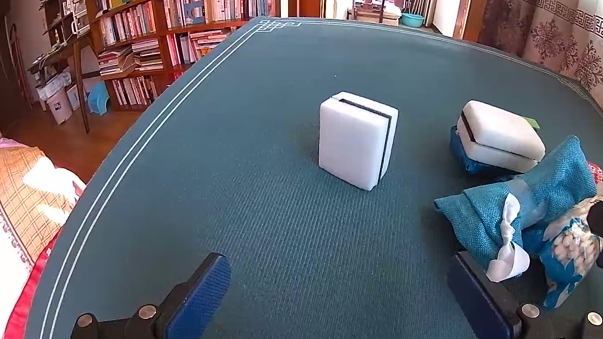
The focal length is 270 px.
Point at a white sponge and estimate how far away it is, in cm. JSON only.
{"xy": [356, 126], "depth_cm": 15.3}
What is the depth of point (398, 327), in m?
0.120
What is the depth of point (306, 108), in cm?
24.5
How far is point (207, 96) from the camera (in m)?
0.258
